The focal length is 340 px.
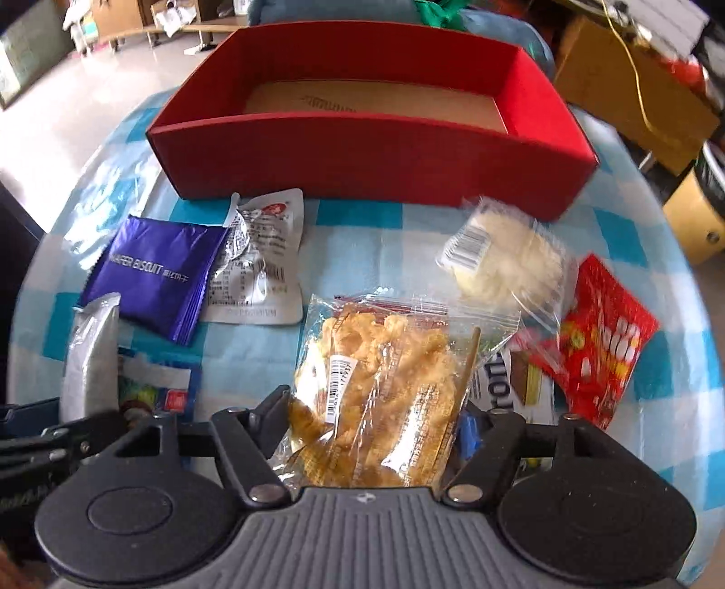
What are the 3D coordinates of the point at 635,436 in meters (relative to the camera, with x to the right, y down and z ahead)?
(0.184, 0.083, 0.164)

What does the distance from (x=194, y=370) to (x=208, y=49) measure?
50.09 inches

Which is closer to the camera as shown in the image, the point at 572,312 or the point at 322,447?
the point at 322,447

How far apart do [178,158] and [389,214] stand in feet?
0.478

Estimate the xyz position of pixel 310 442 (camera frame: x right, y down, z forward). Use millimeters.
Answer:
(-20, 47, 117)

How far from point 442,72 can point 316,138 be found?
20.4 cm

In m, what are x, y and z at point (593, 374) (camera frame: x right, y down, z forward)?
(0.127, 0.033, 0.156)

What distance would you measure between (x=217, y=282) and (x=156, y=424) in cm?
12.5

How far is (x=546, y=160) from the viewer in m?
0.168

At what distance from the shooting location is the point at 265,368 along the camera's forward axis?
0.176 metres

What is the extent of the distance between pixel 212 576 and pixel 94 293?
222mm

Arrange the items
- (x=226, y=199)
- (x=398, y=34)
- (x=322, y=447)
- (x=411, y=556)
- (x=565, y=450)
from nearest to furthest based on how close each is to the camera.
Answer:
(x=411, y=556), (x=565, y=450), (x=322, y=447), (x=226, y=199), (x=398, y=34)

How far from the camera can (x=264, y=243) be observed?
186 mm

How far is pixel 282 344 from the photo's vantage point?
181 millimetres

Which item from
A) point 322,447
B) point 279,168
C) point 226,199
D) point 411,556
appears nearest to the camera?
point 411,556

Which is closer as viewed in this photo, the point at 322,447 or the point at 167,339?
the point at 322,447

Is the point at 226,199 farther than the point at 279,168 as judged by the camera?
Yes

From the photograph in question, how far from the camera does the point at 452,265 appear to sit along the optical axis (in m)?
0.152

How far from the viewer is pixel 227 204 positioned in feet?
0.703

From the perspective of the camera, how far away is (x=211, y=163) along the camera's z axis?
184 mm

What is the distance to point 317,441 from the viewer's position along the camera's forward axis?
0.116 m

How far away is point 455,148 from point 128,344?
0.760 feet

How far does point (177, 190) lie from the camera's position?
205 millimetres
